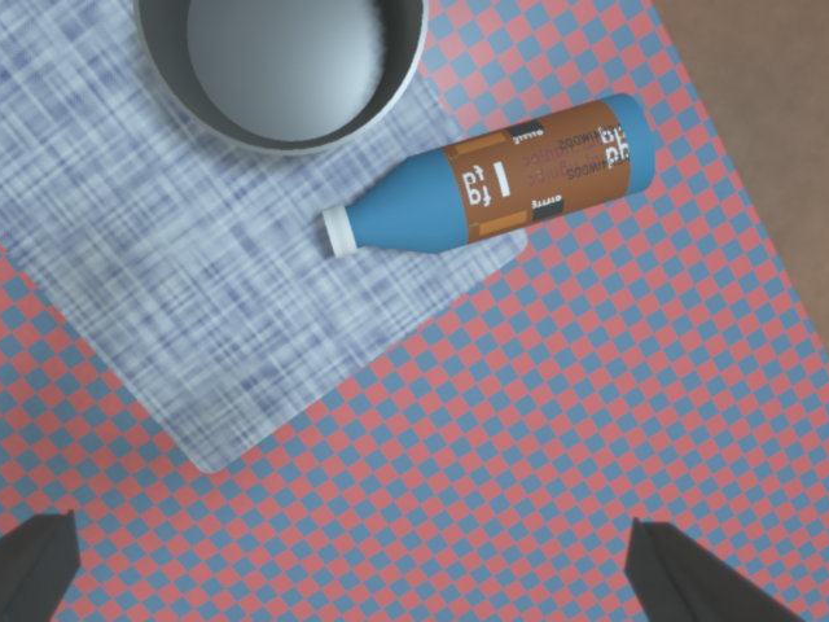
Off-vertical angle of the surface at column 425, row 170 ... 44°
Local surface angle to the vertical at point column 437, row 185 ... 67°
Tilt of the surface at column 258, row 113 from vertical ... 90°
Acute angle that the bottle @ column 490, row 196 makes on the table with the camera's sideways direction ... 16°
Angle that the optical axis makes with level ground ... 75°
